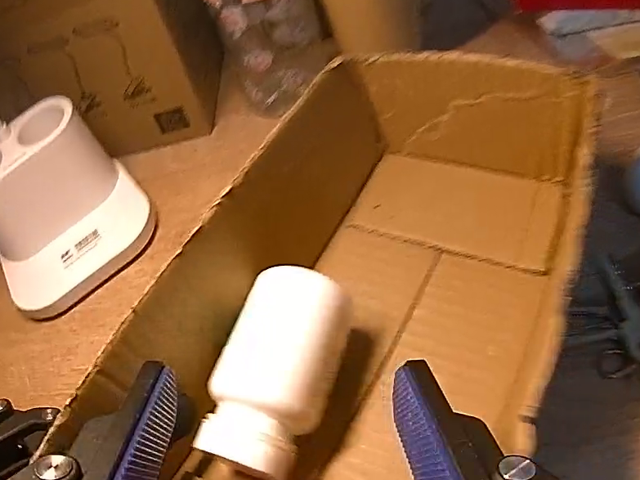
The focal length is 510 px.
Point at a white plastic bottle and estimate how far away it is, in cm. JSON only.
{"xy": [270, 383], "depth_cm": 17.1}
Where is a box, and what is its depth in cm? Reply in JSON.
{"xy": [61, 15], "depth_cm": 25.8}
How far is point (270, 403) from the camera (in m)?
0.168
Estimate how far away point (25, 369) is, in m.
0.254
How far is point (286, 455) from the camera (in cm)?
16.8
